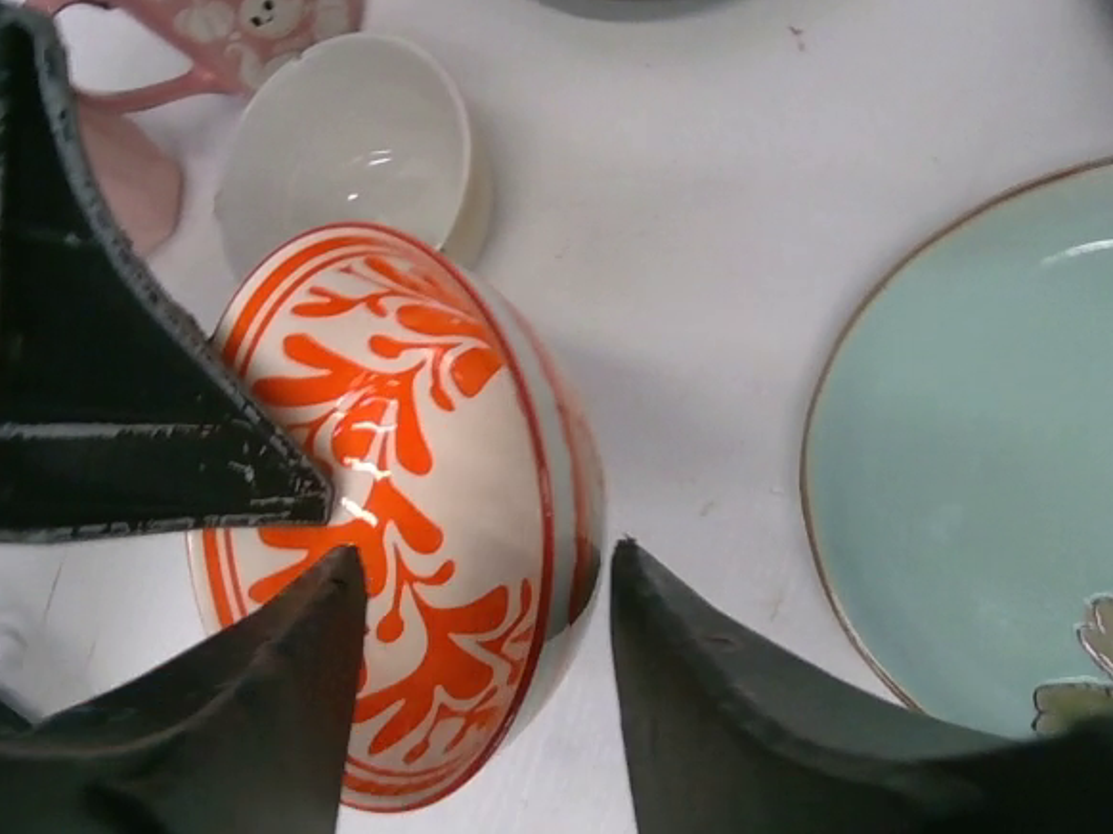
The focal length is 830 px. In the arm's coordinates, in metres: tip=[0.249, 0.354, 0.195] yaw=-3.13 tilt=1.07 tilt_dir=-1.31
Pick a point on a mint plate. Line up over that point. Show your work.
Mint plate: pixel (1060, 437)
Spot straight below the gripper: (683, 567)
Offset right in the image ≈ 0.121 m
Offset up in the image ≈ 0.040 m
Image right, in the arm's axes = (cos(yaw), sin(yaw)) = (cos(-3.13), sin(-3.13)) = (-1.000, -0.012)
Image up, in the arm's axes = (-sin(yaw), cos(yaw)) = (0.012, -1.000)
Move = offset right * image right + offset up * image up = 0.121 * (-1.000, -0.012) + 0.040 * (0.012, -1.000) = (-0.121, -0.041) m
New position = tip + move = (0.249, 0.354) + (-0.121, -0.041) = (0.128, 0.313) m
Distance to move = sqrt((-0.121)^2 + (-0.041)^2) = 0.128 m
Lined up before moving (within 0.02 m)? 0.128 >= 0.02, so no
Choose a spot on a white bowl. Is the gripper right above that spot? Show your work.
White bowl: pixel (354, 140)
Spot straight below the gripper: (683, 567)
Offset right in the image ≈ -0.128 m
Offset up in the image ≈ 0.183 m
Image right, in the arm's axes = (cos(yaw), sin(yaw)) = (cos(-3.13), sin(-3.13)) = (-1.000, -0.012)
Image up, in the arm's axes = (-sin(yaw), cos(yaw)) = (0.012, -1.000)
Move = offset right * image right + offset up * image up = -0.128 * (-1.000, -0.012) + 0.183 * (0.012, -1.000) = (0.130, -0.181) m
New position = tip + move = (0.249, 0.354) + (0.130, -0.181) = (0.379, 0.173) m
Distance to move = sqrt(0.130^2 + (-0.181)^2) = 0.223 m
Lined up (within 0.02 m)? 0.223 >= 0.02, so no
